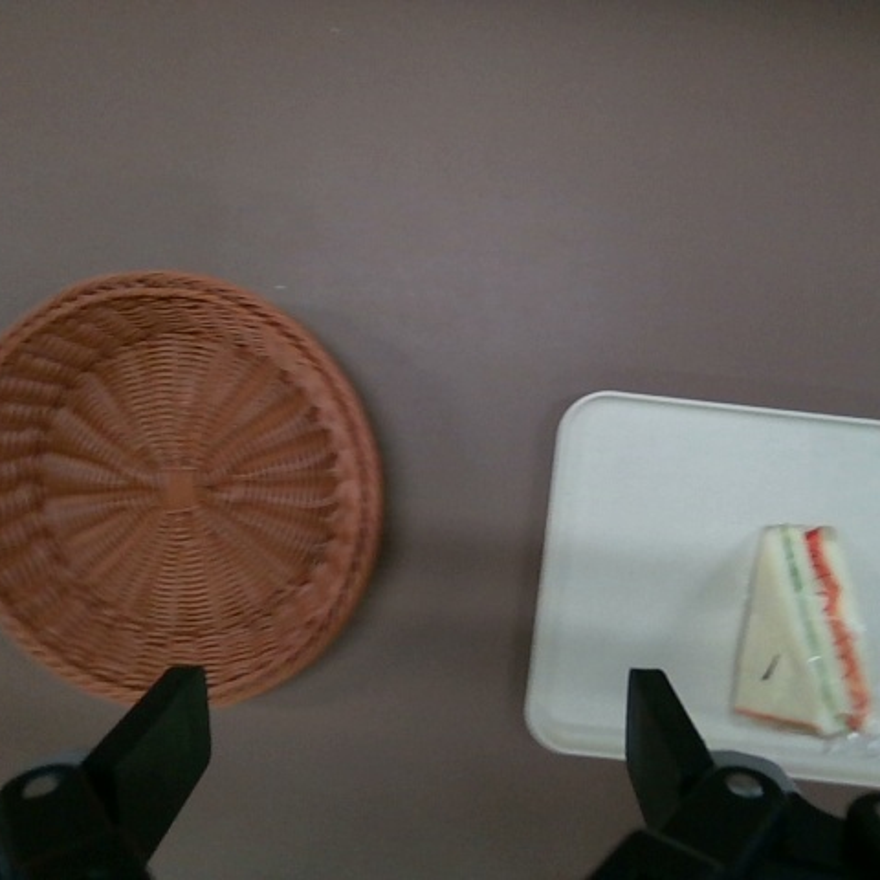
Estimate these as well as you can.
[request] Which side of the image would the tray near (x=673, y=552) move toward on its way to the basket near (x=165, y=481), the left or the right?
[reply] Left
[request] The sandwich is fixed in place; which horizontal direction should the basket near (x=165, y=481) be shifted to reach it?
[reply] Right
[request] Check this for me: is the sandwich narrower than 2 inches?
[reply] No
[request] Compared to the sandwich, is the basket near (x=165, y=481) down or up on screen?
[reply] Up
